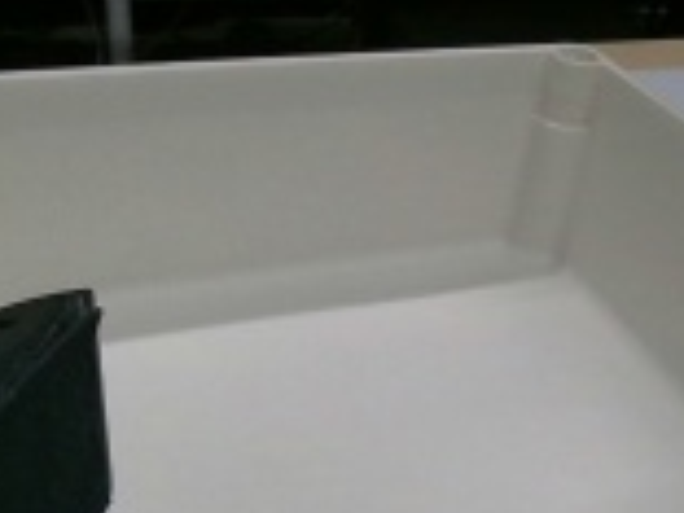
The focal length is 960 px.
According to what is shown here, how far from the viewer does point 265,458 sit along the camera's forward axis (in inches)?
10.89

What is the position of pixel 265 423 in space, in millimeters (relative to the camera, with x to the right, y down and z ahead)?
(-23, 51, 290)

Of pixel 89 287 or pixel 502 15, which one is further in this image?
pixel 502 15

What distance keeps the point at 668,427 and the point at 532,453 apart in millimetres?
50

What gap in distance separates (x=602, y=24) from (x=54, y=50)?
1.243 metres

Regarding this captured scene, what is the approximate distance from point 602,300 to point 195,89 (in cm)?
16.3

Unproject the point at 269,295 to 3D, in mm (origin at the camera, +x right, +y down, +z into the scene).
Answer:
(-25, 15, 344)

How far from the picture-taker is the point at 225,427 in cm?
28.7

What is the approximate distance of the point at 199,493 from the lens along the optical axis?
26.4 centimetres

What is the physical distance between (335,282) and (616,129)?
0.376 ft

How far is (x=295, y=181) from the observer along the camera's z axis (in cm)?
33.8

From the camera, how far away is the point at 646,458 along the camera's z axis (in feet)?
0.942

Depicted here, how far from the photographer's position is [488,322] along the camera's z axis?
0.341m

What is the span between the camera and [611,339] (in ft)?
1.104

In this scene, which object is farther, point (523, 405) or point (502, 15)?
point (502, 15)

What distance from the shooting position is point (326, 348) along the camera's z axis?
32.2 centimetres

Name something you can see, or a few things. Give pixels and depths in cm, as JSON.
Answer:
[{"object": "bin", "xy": [357, 458], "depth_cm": 27.9}]
